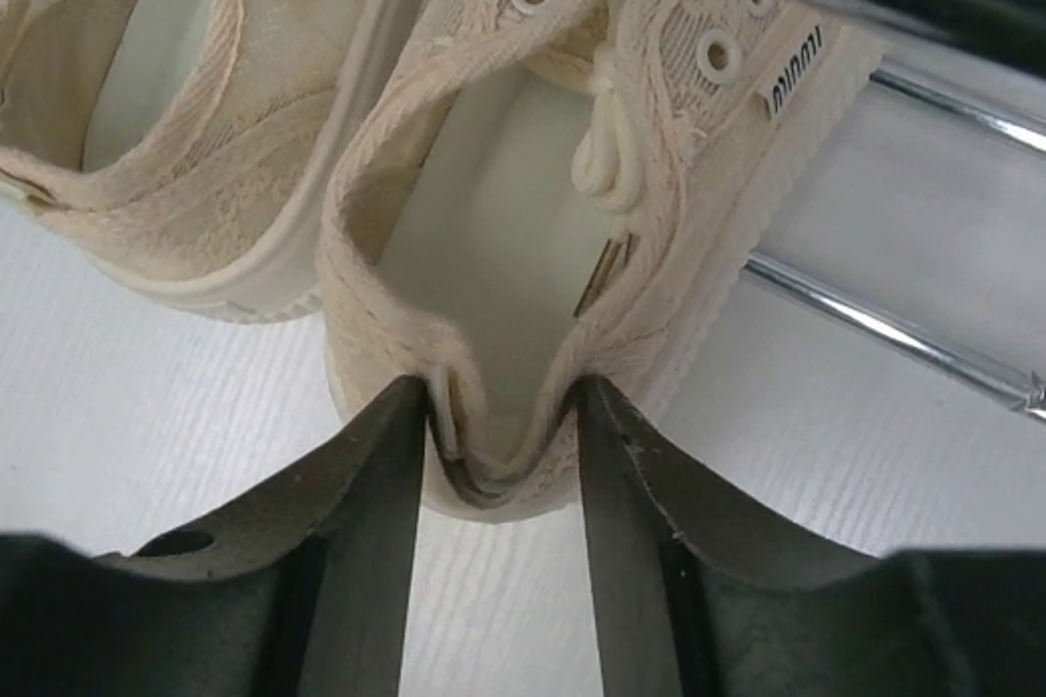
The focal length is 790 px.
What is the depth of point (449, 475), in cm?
14.3
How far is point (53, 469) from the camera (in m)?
0.268
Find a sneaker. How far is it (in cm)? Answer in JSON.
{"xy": [598, 117], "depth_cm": 13.7}
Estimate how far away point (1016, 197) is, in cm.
20.9
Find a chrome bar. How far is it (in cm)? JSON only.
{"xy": [1022, 391], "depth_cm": 20.5}
